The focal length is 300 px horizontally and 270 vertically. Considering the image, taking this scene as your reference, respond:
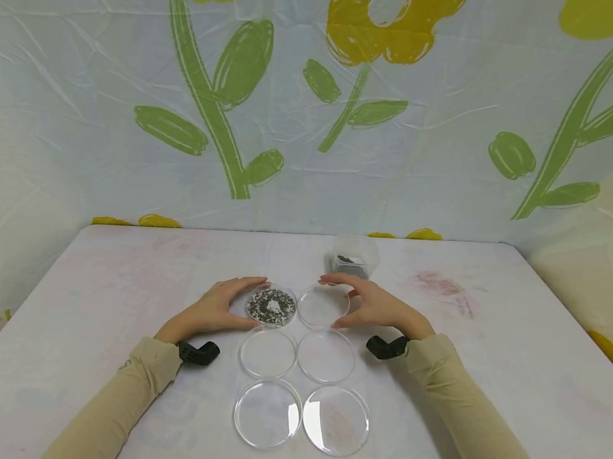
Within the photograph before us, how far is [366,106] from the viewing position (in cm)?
48.1

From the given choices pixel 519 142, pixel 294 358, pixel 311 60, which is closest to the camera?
pixel 311 60

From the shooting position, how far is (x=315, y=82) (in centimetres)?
44.7

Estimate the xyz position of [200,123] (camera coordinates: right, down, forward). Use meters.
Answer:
(-0.178, -0.194, 0.493)

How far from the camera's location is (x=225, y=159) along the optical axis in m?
0.548

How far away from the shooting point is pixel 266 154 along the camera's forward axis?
0.536 metres

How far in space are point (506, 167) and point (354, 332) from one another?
44.7 cm

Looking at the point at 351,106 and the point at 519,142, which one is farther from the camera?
the point at 519,142

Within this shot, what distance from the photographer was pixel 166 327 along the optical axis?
44.3 centimetres

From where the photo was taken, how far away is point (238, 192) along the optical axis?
60.4 cm

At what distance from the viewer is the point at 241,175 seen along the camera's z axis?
1.876 ft

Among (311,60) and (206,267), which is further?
(206,267)

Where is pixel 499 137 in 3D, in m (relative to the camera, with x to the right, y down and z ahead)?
(0.342, -0.180, 0.541)

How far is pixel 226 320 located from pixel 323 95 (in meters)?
0.414

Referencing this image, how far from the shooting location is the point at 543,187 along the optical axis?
24.12 inches

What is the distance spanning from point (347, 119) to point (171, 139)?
0.989 ft

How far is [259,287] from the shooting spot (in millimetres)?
560

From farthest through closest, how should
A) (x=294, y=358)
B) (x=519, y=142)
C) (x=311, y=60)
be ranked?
(x=519, y=142) → (x=294, y=358) → (x=311, y=60)

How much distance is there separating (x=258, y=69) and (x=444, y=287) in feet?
1.814

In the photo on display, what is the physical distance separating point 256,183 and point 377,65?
299mm

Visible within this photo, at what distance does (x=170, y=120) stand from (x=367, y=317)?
46.2 cm

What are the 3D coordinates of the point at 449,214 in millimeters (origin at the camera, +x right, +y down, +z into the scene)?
(321, -37, 681)

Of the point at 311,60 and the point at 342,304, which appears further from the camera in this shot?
the point at 342,304
